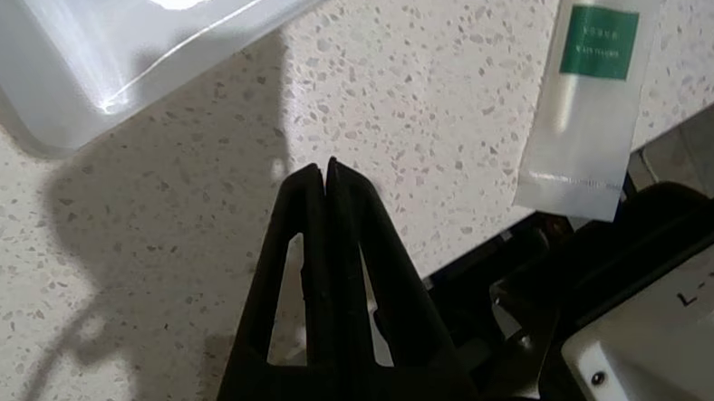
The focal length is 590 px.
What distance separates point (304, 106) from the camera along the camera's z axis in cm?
25.0

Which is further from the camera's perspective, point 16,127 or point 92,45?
point 92,45

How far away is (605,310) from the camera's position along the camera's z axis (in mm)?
411

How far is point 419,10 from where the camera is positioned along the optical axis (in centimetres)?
25.4

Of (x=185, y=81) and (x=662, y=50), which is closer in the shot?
(x=185, y=81)

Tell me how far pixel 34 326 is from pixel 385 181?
0.546ft

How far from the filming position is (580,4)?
0.259m

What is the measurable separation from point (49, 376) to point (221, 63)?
0.516ft

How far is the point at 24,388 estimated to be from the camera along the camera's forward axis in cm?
24.3

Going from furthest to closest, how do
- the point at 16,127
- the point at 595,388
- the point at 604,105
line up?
the point at 595,388
the point at 604,105
the point at 16,127

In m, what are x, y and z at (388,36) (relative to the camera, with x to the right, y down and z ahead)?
(0.012, -0.069, 0.254)

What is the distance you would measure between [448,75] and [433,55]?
11 millimetres

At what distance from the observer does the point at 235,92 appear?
243mm

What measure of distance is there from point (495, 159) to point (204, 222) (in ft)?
0.433

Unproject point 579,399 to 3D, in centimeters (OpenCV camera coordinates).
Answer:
(14.1, 12.8, 39.8)

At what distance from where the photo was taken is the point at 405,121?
10.31 inches

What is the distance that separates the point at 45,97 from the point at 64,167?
55 millimetres

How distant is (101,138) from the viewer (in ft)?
0.766

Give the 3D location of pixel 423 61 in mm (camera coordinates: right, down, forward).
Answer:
(27, -59, 259)

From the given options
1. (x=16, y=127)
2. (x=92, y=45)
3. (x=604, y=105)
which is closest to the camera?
(x=16, y=127)

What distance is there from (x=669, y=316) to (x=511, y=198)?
0.166m

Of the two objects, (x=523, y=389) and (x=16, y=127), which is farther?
(x=523, y=389)

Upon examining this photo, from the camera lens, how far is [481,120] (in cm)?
27.0
